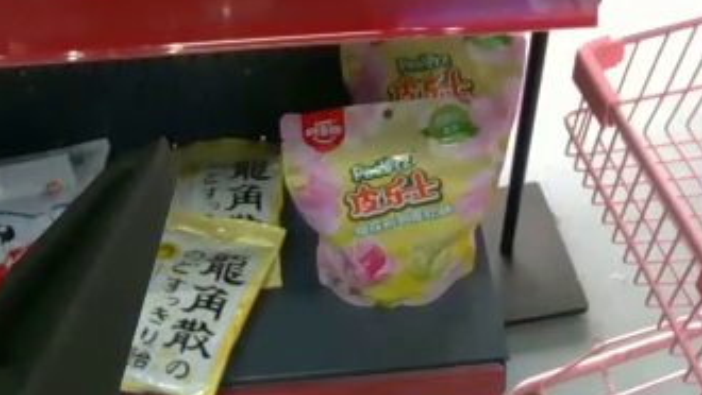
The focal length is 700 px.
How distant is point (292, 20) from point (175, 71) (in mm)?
442

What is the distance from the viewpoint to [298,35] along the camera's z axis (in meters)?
0.299

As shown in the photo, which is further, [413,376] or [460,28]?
[413,376]

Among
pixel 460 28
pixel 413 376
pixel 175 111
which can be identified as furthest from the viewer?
pixel 175 111

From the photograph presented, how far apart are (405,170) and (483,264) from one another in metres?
0.165

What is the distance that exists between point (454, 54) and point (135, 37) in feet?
1.215

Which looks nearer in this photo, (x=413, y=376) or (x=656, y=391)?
(x=413, y=376)

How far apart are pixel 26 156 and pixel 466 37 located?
466 millimetres

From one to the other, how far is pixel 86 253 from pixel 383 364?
1.734 ft

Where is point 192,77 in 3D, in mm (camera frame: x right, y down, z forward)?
(-159, -120, 714)

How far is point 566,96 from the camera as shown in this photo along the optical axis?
5.074ft

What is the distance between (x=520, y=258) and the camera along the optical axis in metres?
1.245

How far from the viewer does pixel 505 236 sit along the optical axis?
122.2 cm

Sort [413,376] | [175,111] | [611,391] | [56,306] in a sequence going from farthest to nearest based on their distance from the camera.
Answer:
1. [611,391]
2. [175,111]
3. [413,376]
4. [56,306]

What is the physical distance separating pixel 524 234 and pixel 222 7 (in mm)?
1055

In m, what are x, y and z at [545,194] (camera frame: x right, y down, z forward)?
(0.380, -0.004, 1.347)

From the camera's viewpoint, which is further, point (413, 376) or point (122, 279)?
point (413, 376)

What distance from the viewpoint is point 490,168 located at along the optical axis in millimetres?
554

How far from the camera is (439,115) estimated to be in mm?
544

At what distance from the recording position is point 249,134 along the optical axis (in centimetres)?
76.8

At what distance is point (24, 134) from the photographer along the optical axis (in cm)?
76.0

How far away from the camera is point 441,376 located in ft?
1.962

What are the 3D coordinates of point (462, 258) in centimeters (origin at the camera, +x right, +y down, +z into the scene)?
(10.2, 5.6, 63.1)
